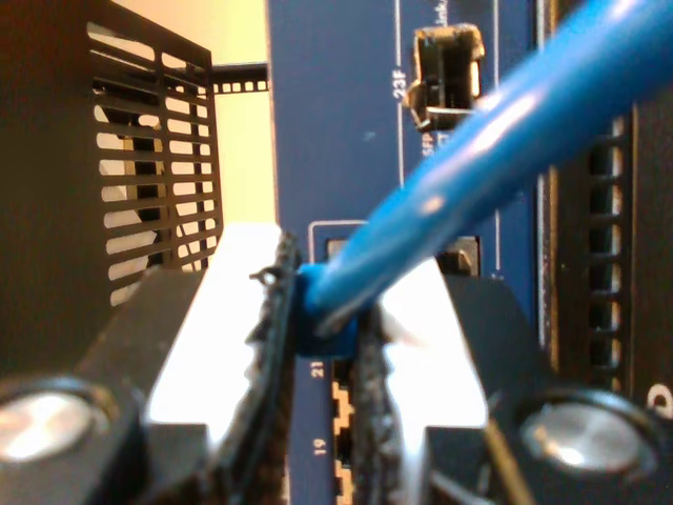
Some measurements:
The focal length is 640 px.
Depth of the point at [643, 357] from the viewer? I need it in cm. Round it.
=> 11cm
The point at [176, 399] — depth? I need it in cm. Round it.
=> 7cm
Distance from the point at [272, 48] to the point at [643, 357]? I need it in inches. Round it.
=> 3in
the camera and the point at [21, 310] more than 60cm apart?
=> no
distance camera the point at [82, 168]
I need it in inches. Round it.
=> 14in
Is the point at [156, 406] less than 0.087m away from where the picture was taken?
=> yes
